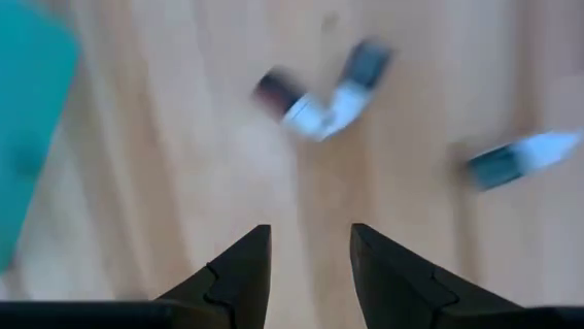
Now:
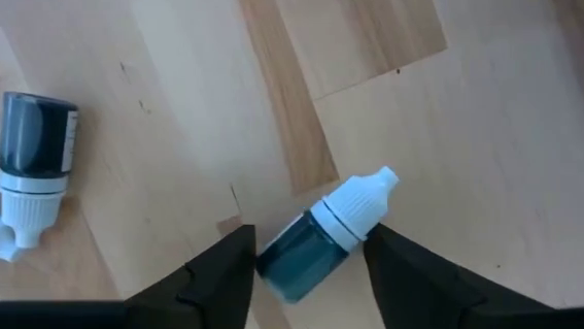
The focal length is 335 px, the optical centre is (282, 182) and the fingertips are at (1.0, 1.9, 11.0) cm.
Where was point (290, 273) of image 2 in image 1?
[491, 175]
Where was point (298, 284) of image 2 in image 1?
[489, 181]
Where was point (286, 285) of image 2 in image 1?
[483, 179]
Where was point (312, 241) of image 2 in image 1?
[508, 162]
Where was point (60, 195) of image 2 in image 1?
[367, 101]
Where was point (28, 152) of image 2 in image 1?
[371, 76]
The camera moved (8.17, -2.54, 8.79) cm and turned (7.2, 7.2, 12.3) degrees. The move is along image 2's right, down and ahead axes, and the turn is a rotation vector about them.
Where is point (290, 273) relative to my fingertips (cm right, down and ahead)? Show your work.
In image 1: (491, 175)
Lens distortion: small
Corrected for the turn = (491, 175) rotated by (-7.2, -7.2, -12.3) degrees = (435, 179)
Disparity in x = 435 − 290 = 145 px
Pixels from centre = 435 − 282 = 153 px
Depth = (focal length × move right − pixels from centre × move ahead) ÷ disparity = (335 × 8.17 − 153 × 8.79) ÷ 145 = (2736.95 − 1344.87) ÷ 145 = 1392.08 ÷ 145 = 9.6 cm
Right of the camera = (x − centre x) × depth ÷ focal length = (290 − 282) × 9.6 ÷ 335 = 0.2 cm
Down from the camera = (y − centre y) × depth ÷ focal length = (273 − 182) × 9.6 ÷ 335 = 2.6 cm
From the fingertips = (right, down, depth) − fingertips = (0.2, 2.6, 9.6) − (1.0, 1.9, 11.0) = (-0.8, 0.7, -1.4) cm
Between the fingers? yes
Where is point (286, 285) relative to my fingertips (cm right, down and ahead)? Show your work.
In image 1: (483, 179)
Lens distortion: small
Corrected for the turn = (483, 179) rotated by (-7.2, -7.2, -12.3) degrees = (429, 184)
Disparity in x = 429 − 286 = 143 px
Pixels from centre = 429 − 282 = 147 px
Depth = (focal length × move right − pixels from centre × move ahead) ÷ disparity = (335 × 8.17 − 147 × 8.79) ÷ 143 = (2736.95 − 1292.13) ÷ 143 = 1444.82 ÷ 143 = 10.1 cm
Right of the camera = (x − centre x) × depth ÷ focal length = (286 − 282) × 10.1 ÷ 335 = 0.1 cm
Down from the camera = (y − centre y) × depth ÷ focal length = (285 − 182) × 10.1 ÷ 335 = 3.1 cm
From the fingertips = (right, down, depth) − fingertips = (0.1, 3.1, 10.1) − (1.0, 1.9, 11.0) = (-0.9, 1.2, -0.9) cm
Between the fingers? yes
